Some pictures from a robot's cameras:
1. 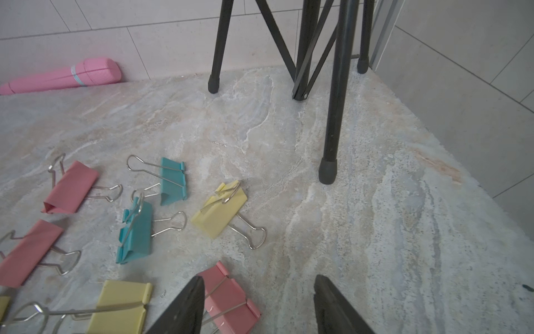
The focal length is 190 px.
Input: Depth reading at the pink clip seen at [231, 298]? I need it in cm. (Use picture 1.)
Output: In camera coordinates, the pink clip seen at [231, 298] has a depth of 13.9 cm.
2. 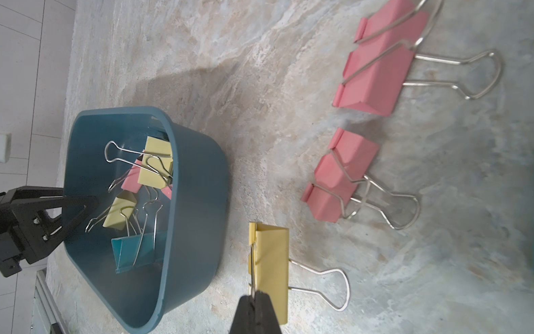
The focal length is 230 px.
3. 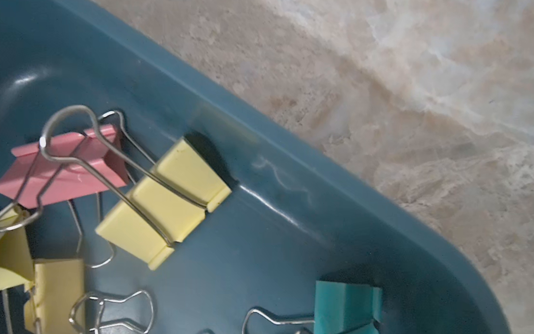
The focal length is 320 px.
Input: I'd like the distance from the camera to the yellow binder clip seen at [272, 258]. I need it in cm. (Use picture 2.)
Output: Measured from the camera, the yellow binder clip seen at [272, 258] is 12.3 cm away.
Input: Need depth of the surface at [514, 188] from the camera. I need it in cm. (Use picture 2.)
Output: The camera sees the surface at [514, 188] at a depth of 11.0 cm.
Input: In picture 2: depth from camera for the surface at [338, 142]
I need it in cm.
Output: Measured from the camera, the surface at [338, 142] is 14.6 cm away.
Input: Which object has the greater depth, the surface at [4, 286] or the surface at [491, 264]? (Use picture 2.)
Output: Between the surface at [491, 264] and the surface at [4, 286], the one that lies farther from the camera is the surface at [4, 286].
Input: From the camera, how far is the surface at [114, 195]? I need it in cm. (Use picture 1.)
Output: The depth at the surface at [114, 195] is 21.2 cm.
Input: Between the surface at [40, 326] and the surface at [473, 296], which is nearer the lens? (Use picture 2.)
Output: Comparing the surface at [473, 296] with the surface at [40, 326], the nearer to the camera is the surface at [473, 296].
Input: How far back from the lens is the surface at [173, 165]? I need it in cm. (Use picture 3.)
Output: The range from the camera to the surface at [173, 165] is 13.3 cm.
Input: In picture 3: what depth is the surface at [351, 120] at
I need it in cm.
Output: In camera coordinates, the surface at [351, 120] has a depth of 15.8 cm.
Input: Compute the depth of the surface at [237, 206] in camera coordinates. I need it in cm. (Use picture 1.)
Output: The surface at [237, 206] has a depth from the camera of 18.7 cm.
